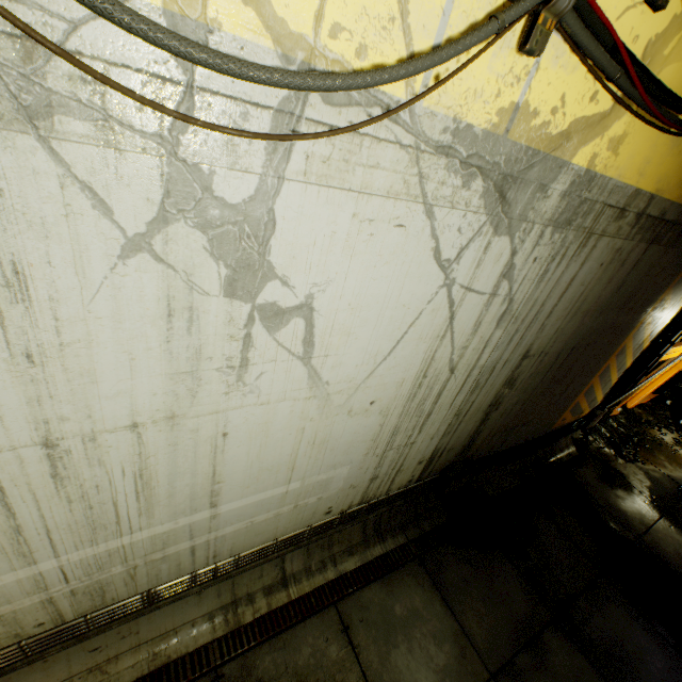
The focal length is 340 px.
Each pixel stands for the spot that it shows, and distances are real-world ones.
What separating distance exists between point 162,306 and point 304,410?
58.3 inches

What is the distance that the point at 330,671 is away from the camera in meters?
3.93

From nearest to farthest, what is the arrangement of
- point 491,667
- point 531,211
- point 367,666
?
1. point 531,211
2. point 367,666
3. point 491,667

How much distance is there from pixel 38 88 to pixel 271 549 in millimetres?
4493

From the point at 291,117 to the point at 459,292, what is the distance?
1.97 metres

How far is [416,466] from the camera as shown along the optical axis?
191 inches

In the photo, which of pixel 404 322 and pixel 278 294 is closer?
pixel 278 294

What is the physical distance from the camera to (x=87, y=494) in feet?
7.60

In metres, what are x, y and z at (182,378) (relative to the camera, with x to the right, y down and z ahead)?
(-0.99, 0.24, 2.13)

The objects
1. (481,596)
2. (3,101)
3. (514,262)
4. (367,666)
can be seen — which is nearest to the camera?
(3,101)

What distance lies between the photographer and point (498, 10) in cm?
174

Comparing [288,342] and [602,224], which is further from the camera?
[602,224]

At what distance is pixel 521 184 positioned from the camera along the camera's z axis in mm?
2551

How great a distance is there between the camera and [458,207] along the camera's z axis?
238cm

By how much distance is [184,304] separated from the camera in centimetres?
186

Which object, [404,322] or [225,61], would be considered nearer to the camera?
[225,61]

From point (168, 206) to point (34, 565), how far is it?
9.20 feet

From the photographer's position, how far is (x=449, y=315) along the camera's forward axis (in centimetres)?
309

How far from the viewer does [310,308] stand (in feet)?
7.50

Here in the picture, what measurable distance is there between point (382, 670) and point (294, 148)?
17.9 feet

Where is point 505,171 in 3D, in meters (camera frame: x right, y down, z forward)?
(1.16, -1.19, 2.39)

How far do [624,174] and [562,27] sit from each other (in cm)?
179

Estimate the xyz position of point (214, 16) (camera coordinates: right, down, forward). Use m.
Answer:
(-0.47, -1.21, 1.27)
